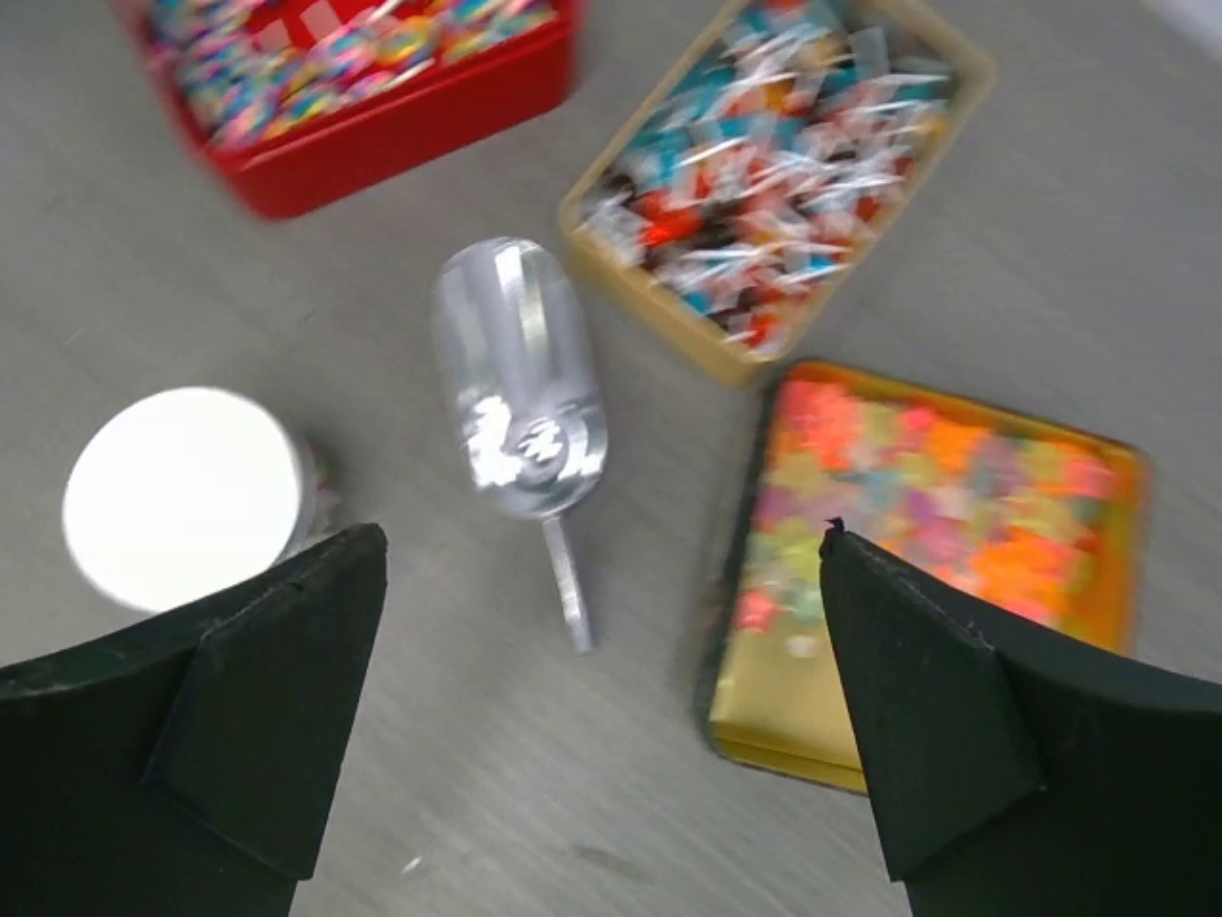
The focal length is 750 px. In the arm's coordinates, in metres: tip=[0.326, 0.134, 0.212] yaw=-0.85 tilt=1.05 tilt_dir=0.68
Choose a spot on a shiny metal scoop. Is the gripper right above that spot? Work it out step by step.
Shiny metal scoop: pixel (510, 329)
Spot straight below the gripper: (575, 569)
Error right in the image ≈ -0.030 m
Error up in the image ≈ 0.095 m
Image right, in the arm's axes = (cos(yaw), sin(yaw)) = (cos(-0.85), sin(-0.85)) = (0.660, -0.751)
Image up, in the arm's axes = (-sin(yaw), cos(yaw)) = (0.751, 0.660)
Move = error right × image right + error up × image up = -0.030 × (0.660, -0.751) + 0.095 × (0.751, 0.660) = (0.052, 0.085) m
Target = tip + move = (0.326, 0.134) + (0.052, 0.085) = (0.378, 0.219) m
Distance to move = √(0.052² + 0.085²) = 0.100 m
Lined up (within 0.02 m)? 0.100 ≥ 0.02, so no
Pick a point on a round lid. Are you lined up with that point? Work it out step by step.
Round lid: pixel (184, 488)
Spot straight below the gripper: (575, 569)
Error right in the image ≈ -0.146 m
Error up in the image ≈ 0.026 m
Image right, in the arm's axes = (cos(yaw), sin(yaw)) = (cos(-0.85), sin(-0.85)) = (0.660, -0.751)
Image up, in the arm's axes = (-sin(yaw), cos(yaw)) = (0.751, 0.660)
Move = error right × image right + error up × image up = -0.146 × (0.660, -0.751) + 0.026 × (0.751, 0.660) = (-0.077, 0.127) m
Target = tip + move = (0.326, 0.134) + (-0.077, 0.127) = (0.249, 0.261) m
Distance to move = √((-0.077)² + 0.127²) = 0.149 m
Lined up (within 0.02 m)? 0.149 ≥ 0.02, so no
